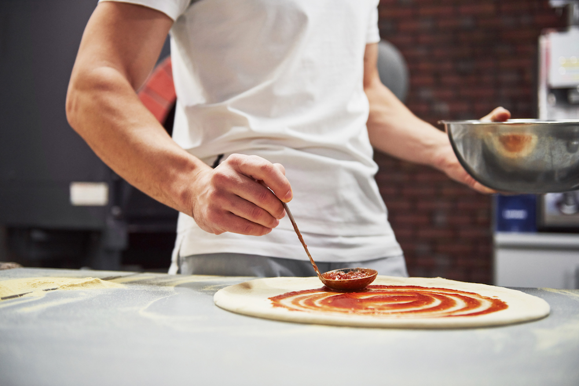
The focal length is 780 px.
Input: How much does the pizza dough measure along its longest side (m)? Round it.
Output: About 0.35 meters
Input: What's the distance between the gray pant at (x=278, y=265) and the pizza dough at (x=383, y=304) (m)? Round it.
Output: About 0.22 meters
